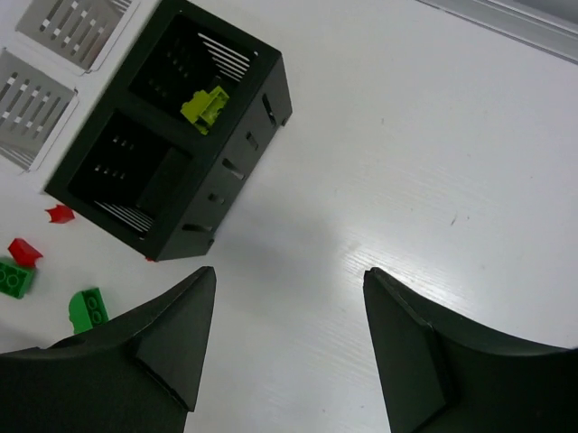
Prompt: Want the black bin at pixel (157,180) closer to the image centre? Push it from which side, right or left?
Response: Left.

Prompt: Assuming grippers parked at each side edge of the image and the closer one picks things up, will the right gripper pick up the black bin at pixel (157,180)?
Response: No.

